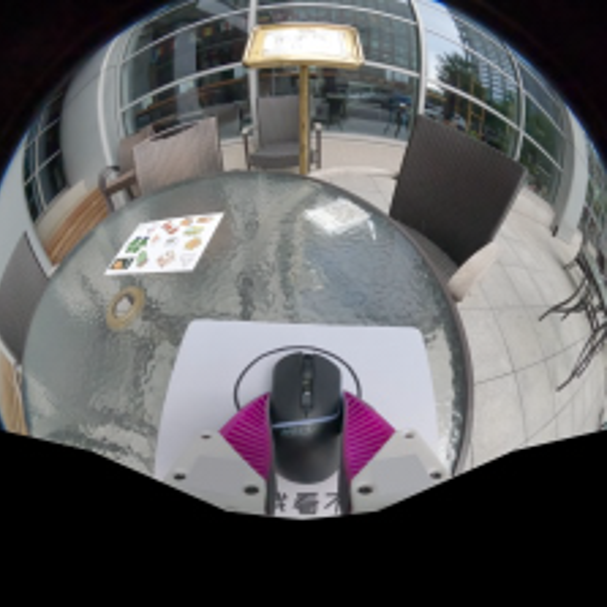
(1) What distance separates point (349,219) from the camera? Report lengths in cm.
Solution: 38.3 cm
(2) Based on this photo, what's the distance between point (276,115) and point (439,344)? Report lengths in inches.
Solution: 91.6 in
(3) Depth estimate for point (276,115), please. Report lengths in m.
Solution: 1.673 m
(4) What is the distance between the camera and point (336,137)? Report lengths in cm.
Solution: 206.3 cm
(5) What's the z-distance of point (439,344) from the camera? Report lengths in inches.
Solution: 9.2 in
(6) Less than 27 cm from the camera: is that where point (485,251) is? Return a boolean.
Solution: false
